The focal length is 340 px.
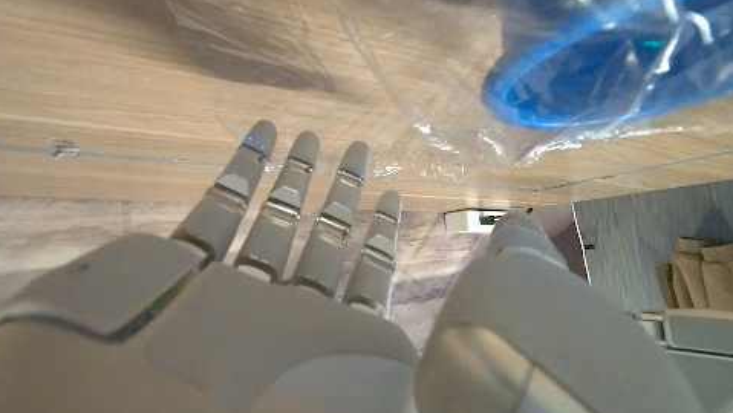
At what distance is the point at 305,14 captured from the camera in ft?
0.444

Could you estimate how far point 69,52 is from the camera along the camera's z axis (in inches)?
5.67

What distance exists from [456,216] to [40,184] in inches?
29.25

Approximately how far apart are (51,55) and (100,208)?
1.447 feet

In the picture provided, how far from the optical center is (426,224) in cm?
80.1

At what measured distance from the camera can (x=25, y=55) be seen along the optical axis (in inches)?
5.63

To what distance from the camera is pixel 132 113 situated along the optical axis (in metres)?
0.210

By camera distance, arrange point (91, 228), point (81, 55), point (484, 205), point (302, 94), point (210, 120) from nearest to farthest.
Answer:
point (81, 55) → point (302, 94) → point (210, 120) → point (91, 228) → point (484, 205)

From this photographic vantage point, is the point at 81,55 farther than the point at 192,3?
Yes

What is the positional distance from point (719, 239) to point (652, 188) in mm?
1253

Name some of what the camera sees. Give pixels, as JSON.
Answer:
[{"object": "blue bowl", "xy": [645, 57]}]

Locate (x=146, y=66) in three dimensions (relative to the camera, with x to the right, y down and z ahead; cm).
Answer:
(-11.2, -6.5, 16.0)

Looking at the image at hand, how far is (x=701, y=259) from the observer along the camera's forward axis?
4.846ft

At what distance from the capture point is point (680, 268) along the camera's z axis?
5.012 feet

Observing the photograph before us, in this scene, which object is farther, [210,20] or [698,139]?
[698,139]

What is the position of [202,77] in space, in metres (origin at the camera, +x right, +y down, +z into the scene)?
(-0.089, -0.064, 0.175)

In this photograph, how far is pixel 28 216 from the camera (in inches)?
17.40

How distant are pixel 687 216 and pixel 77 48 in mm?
2029
